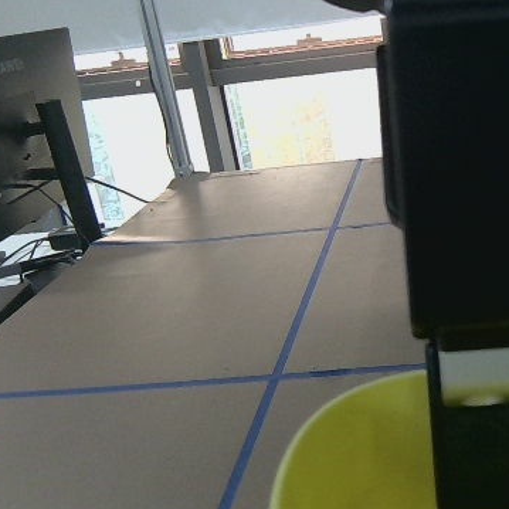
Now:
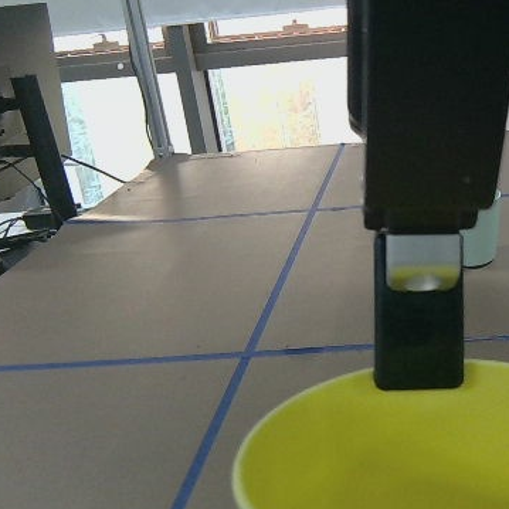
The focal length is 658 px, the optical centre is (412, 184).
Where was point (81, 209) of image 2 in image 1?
[105, 229]
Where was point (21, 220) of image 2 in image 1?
[47, 240]
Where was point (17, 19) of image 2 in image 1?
[40, 44]
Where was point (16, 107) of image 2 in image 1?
[41, 131]
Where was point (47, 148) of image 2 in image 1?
[72, 171]
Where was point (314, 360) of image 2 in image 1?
[341, 383]
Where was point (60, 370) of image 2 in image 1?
[92, 395]
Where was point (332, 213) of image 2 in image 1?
[353, 231]
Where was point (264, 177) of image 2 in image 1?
[284, 195]
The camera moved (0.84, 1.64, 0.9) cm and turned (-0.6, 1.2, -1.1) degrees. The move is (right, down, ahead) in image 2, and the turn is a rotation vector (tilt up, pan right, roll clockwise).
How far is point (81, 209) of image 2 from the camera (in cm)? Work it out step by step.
In image 1: (105, 229)
Lens distortion: small
With the camera's turn undone = (105, 229) rotated by (0.6, -1.2, 1.1) degrees = (87, 216)
Disparity in y = 216 − 209 = 7 px, too small to triangulate
Estimated depth ≈ 122.2 cm
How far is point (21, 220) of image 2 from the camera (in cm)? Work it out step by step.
In image 1: (47, 240)
Lens distortion: small
With the camera's turn undone = (47, 240) rotated by (0.6, -1.2, 1.1) degrees = (28, 226)
Disparity in x = 28 − 21 = 7 px, too small to triangulate
Estimated depth ≈ 127.2 cm
